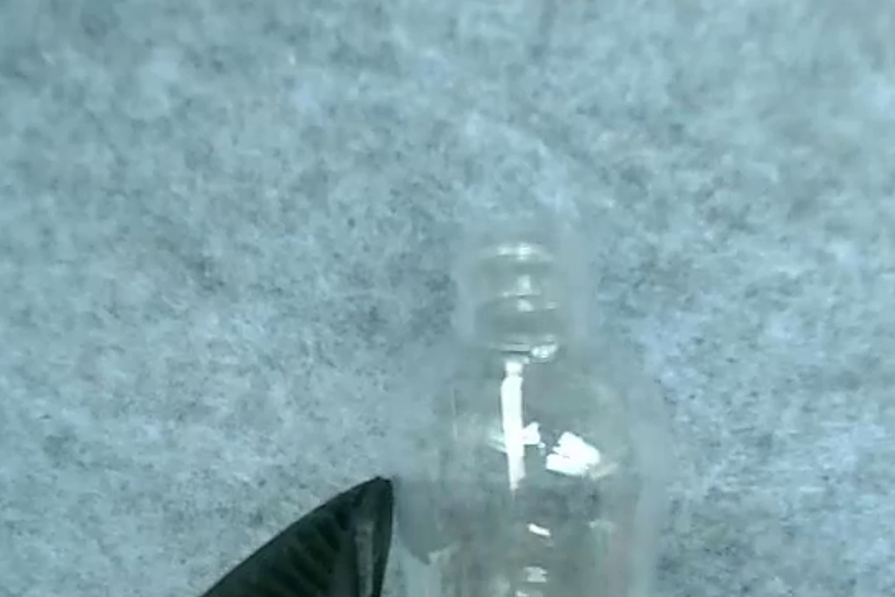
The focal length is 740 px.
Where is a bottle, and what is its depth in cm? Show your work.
Pixel: (530, 499)
Edge pixels: (401, 484), (660, 502)
Span in the image = √((660 - 401)² + (502 - 484)²) = 260 px
Real span ≈ 4.7 cm
Distance = focal length · real span / span in the image = 740 · 4.7 / 260 = 13.4 cm
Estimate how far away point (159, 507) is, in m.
0.156
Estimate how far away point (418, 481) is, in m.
0.135
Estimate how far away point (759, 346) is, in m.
0.121
